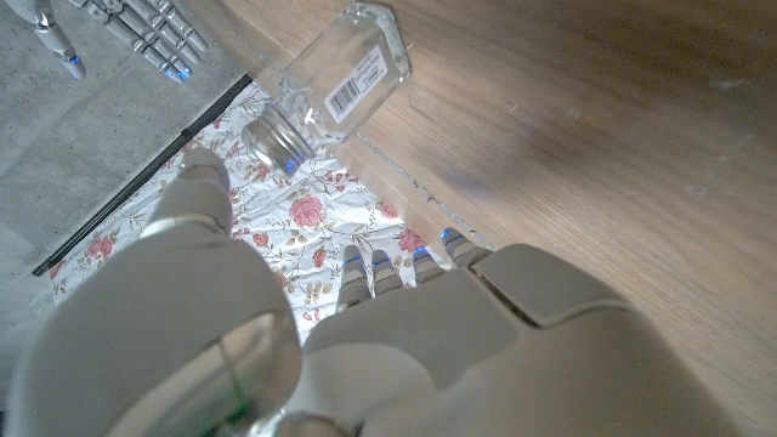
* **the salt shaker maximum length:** 9 centimetres
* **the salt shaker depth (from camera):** 13 centimetres
